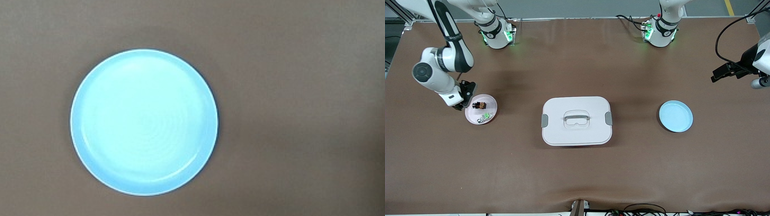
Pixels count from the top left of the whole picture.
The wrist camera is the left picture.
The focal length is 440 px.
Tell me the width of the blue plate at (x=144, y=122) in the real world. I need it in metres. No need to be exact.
0.19

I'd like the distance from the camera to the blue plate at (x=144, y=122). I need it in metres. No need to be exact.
0.56

